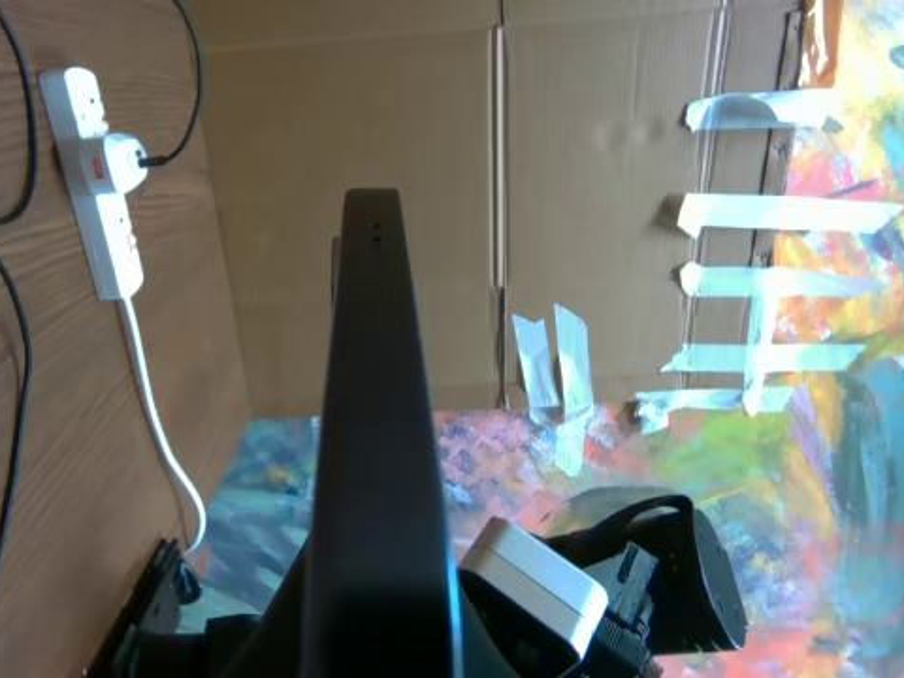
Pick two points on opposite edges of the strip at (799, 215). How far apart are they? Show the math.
True size ≈ 33.1 cm
Edge pixels: (678, 215), (895, 215)
Size in pixels = 895 - 678 = 217 px
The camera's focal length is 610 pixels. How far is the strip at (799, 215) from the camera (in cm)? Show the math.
Depth = focal length · true size / size in pixels = 610 · 33.1 / 217 = 93.0 cm
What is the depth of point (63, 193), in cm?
53.8
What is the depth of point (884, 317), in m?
0.982
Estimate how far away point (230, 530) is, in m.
1.184
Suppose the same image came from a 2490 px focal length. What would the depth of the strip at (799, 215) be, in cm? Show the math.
Depth = focal length · true size / size in pixels = 2490 · 33.1 / 217 = 379.8 cm
